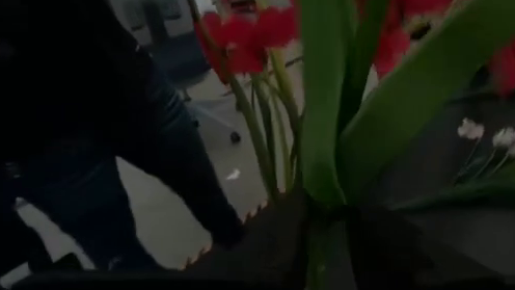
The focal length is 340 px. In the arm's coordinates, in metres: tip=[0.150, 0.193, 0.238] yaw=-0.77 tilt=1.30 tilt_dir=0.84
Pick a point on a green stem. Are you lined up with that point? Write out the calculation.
Green stem: at (320, 132)
Spot straight below the gripper: (329, 201)
Error right in the image ≈ 0.001 m
Error up in the image ≈ -0.001 m
Image right, in the arm's axes = (cos(yaw), sin(yaw)) = (cos(-0.77), sin(-0.77)) = (0.718, -0.696)
Image up, in the arm's axes = (-sin(yaw), cos(yaw)) = (0.696, 0.718)
Move = error right * image right + error up * image up = 0.001 * (0.718, -0.696) + (-0.001) * (0.696, 0.718) = (0.000, -0.001) m
Goal = tip + move = (0.150, 0.193) + (0.000, -0.001) = (0.150, 0.192) m
Distance to move = sqrt(0.000^2 + (-0.001)^2) = 0.001 m
Lined up (within 0.02 m)? 0.001 < 0.02, so yes
